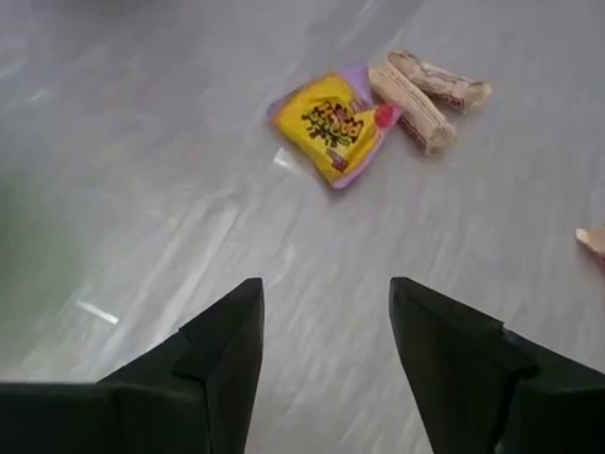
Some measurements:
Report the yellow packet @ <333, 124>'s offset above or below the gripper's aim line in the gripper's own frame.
up 2.9 cm
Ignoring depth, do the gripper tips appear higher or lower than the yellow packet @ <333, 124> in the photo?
lower
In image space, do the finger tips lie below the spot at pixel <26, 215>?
yes
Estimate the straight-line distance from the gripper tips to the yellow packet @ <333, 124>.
18.8 cm
